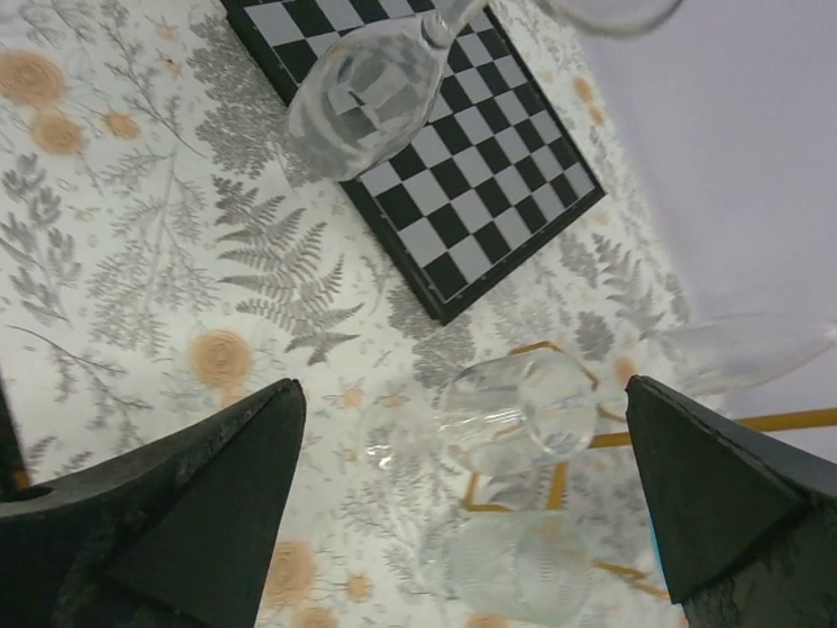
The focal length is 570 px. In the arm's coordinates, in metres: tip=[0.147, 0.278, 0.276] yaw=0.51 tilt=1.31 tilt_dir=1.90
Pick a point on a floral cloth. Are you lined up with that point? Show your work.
Floral cloth: at (186, 278)
Spot straight below the gripper: (221, 480)
Gap right in the picture: about -0.043 m
Gap up in the picture: about 0.130 m
Picture right, in the arm's axes = (cos(yaw), sin(yaw)) = (cos(0.51), sin(0.51)) = (0.873, 0.488)
Picture up, in the arm's axes = (-sin(yaw), cos(yaw)) = (-0.488, 0.873)
Move = gap right * picture right + gap up * picture up = -0.043 * (0.873, 0.488) + 0.130 * (-0.488, 0.873) = (-0.101, 0.093) m
Goal = tip + move = (0.147, 0.278) + (-0.101, 0.093) = (0.046, 0.371) m
Length of the move = sqrt((-0.101)^2 + 0.093^2) = 0.137 m
Lined up (within 0.02 m)? 0.137 >= 0.02, so no
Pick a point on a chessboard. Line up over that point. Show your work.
Chessboard: at (491, 183)
Spot straight below the gripper: (221, 480)
Gap right in the picture: about 0.204 m
Gap up in the picture: about 0.293 m
Picture right, in the arm's axes = (cos(yaw), sin(yaw)) = (cos(0.51), sin(0.51)) = (0.873, 0.488)
Picture up, in the arm's axes = (-sin(yaw), cos(yaw)) = (-0.488, 0.873)
Move = gap right * picture right + gap up * picture up = 0.204 * (0.873, 0.488) + 0.293 * (-0.488, 0.873) = (0.035, 0.355) m
Goal = tip + move = (0.147, 0.278) + (0.035, 0.355) = (0.182, 0.633) m
Length of the move = sqrt(0.035^2 + 0.355^2) = 0.357 m
Lined up before moving (within 0.02 m)? 0.357 >= 0.02, so no
